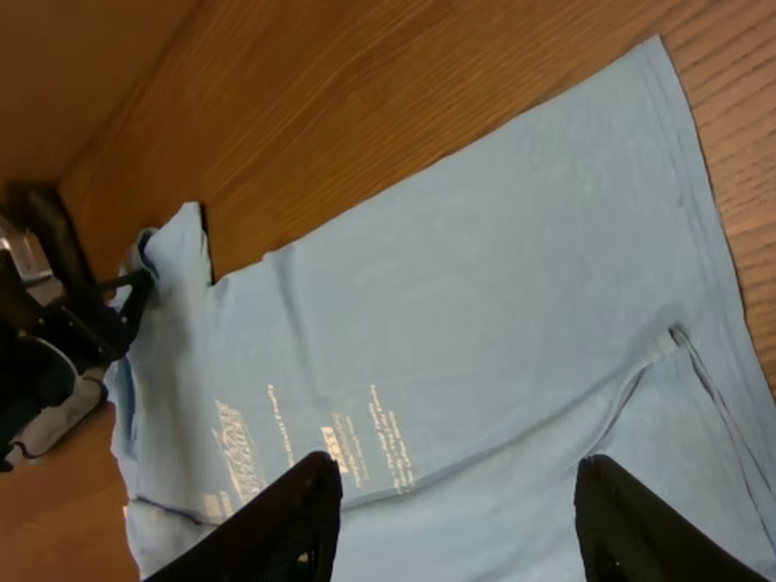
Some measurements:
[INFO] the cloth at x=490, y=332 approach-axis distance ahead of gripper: 233 mm.
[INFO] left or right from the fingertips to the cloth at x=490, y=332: Right.
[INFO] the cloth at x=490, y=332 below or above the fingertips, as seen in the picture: Above.
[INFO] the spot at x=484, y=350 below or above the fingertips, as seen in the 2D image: Above.
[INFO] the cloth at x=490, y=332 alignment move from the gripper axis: 21 mm to the right, 99 mm down.
